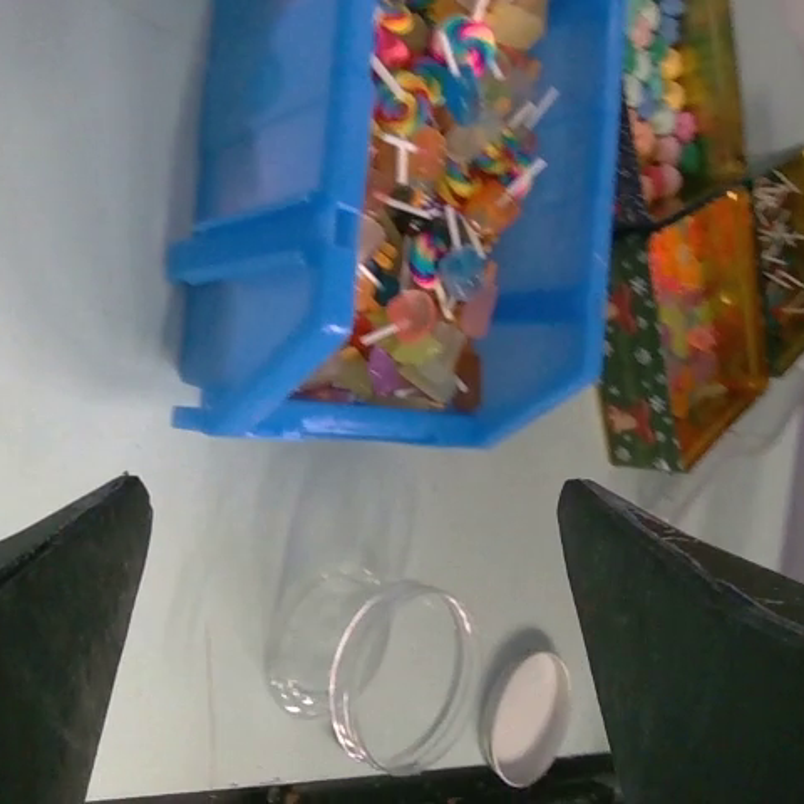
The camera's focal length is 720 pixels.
After a 5 cm push forward along its pointing axis, is the end effector still shy of the blue bin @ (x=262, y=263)? Reply YES or NO.
YES.
I want to know the distance between the gripper fingertips and the white lid. Report lengths in cm. A rough figure will do. Tell me briefly.
About 39 cm.
What lateral correction lines the TCP up with the blue bin? Report lengths in cm. A rough figure will do. Tell me briefly.
For the blue bin: 3 cm left.
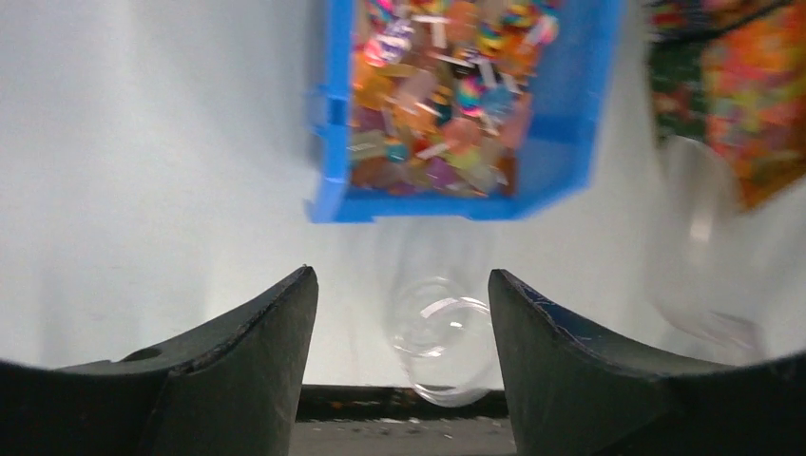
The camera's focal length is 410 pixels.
After a 6 cm push forward along its pointing axis, is the end effector still shy of the blue bin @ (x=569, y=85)? Reply YES or NO.
YES.
What lateral correction lines the TCP up with the blue bin? Report lengths in cm. A rough figure will do. Tell me briefly.
For the blue bin: 10 cm right.
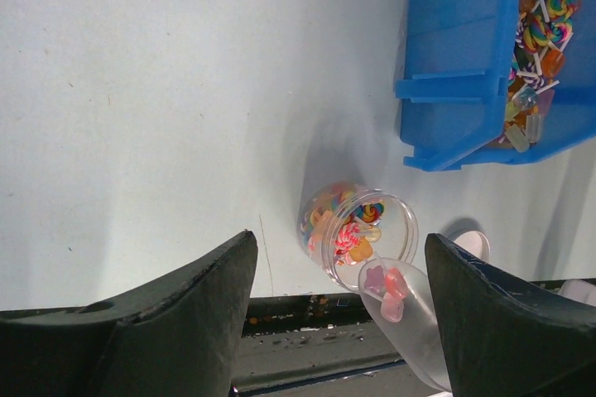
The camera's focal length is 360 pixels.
After a 4 cm push forward along its pointing axis, is the end effector still shy of the jar? Reply YES or NO.
YES.
What lateral correction lines the TCP up with the blue bin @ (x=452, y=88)? Report lengths in cm. A rough figure will do. Tell me briefly.
For the blue bin: 8 cm right.
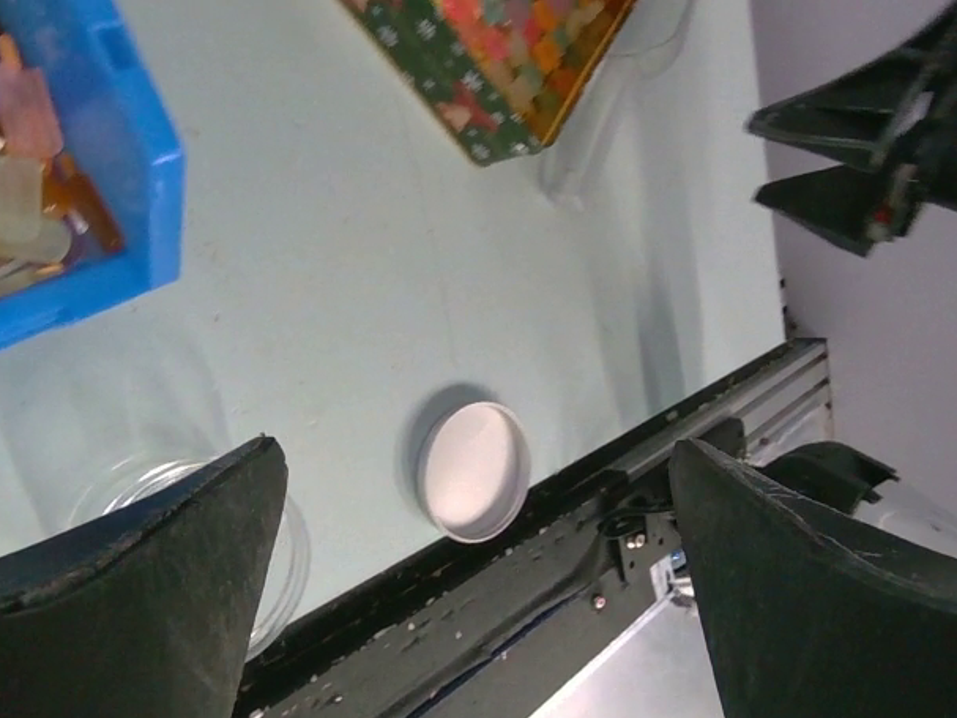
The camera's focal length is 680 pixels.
After a 16 cm push forward along its pointing axis, is the end effector still shy of the blue bin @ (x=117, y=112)? Reply YES or NO.
NO.
What lateral correction lines the TCP up with the blue bin? Report lengths in cm. A rough figure will do. Tell me briefly.
For the blue bin: 10 cm left.
